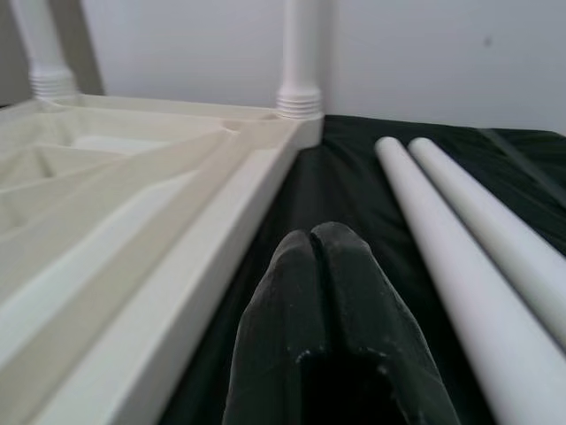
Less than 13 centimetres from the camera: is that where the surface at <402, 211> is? no
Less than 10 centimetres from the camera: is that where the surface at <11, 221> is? no
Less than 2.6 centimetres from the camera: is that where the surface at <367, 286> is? no
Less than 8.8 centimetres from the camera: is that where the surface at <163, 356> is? no
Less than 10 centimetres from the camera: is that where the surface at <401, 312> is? yes
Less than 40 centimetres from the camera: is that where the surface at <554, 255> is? yes
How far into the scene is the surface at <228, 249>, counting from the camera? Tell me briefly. The depth of the surface at <228, 249> is 20.5 centimetres.
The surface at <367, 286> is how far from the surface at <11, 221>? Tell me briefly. The straight-line distance between the surface at <11, 221> and the surface at <367, 286> is 26.0 centimetres.
